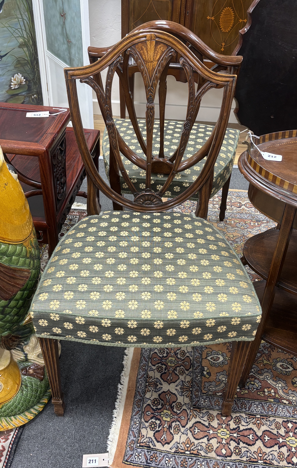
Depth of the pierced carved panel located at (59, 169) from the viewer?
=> The camera is 6 ft from the pierced carved panel located at (59, 169).
